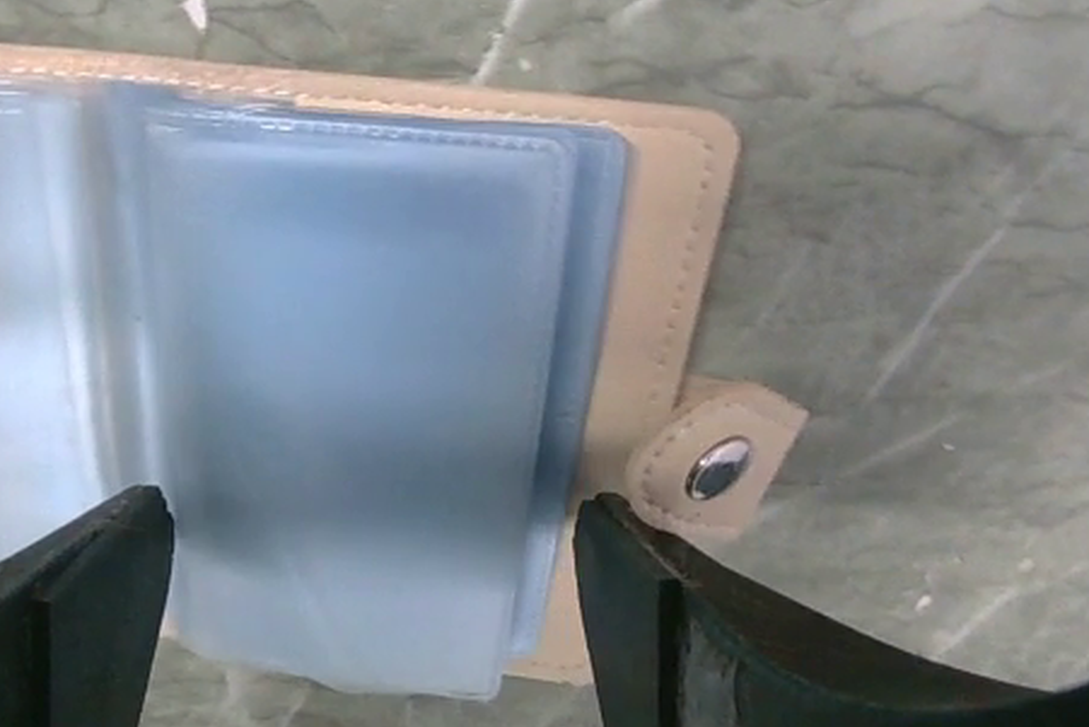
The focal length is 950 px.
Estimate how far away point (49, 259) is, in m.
0.139
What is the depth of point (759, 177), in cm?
13.1
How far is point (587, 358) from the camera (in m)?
0.144
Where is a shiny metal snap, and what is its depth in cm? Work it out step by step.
Pixel: (715, 474)
Endpoints: (690, 497), (746, 441)
Size in the image = sqrt((746 - 690)^2 + (497 - 441)^2) = 79 px
True size: about 1.3 cm
Depth = focal length * true size / size in the image = 950 * 1.3 / 79 = 15.6 cm
